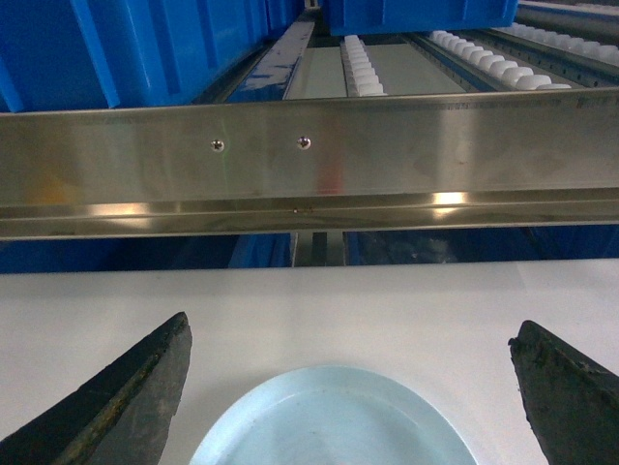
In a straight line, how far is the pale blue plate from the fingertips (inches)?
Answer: 7.3 inches
